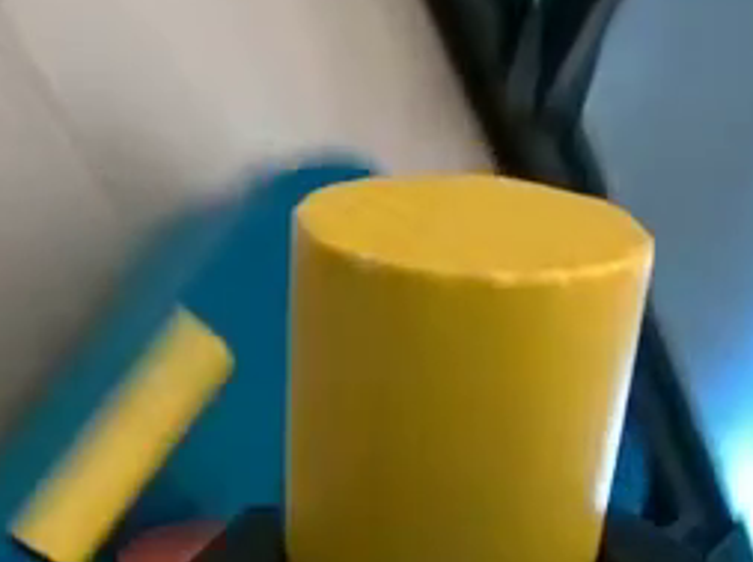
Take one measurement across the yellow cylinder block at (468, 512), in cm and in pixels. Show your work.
Actual size ≈ 2.8 cm
Opposite edges: (286, 508), (601, 516)
Size in pixels = √((601 − 286)² + (516 − 508)²) = 315 px
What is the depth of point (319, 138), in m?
0.251
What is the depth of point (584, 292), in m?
0.074
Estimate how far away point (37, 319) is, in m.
0.227
